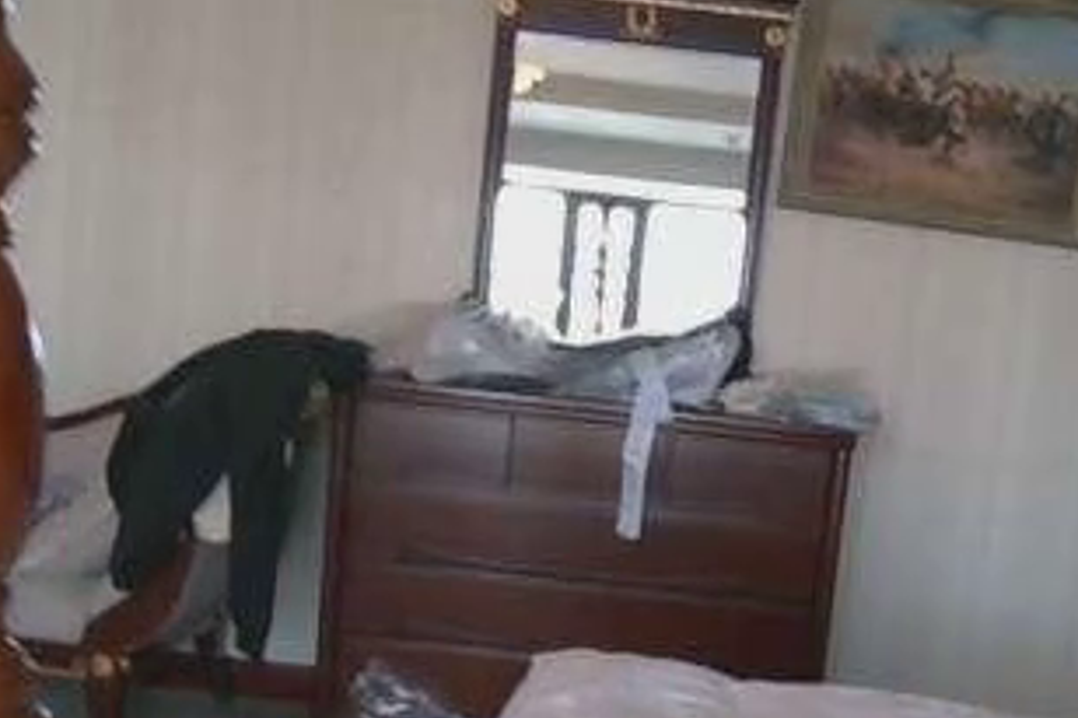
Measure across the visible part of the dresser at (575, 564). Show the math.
Real size ≈ 116.6 cm
Edge pixels: (327, 544), (836, 586)
Size in the image = √((836 - 327)² + (586 - 544)²) = 511 px
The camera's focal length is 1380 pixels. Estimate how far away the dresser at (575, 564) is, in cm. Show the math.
Depth = focal length · real size / size in the image = 1380 · 116.6 / 511 = 314.9 cm
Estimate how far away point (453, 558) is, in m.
3.146
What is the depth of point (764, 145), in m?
3.454
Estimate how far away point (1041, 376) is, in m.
3.607
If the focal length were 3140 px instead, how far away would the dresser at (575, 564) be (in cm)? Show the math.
Depth = focal length · real size / size in the image = 3140 · 116.6 / 511 = 716.5 cm
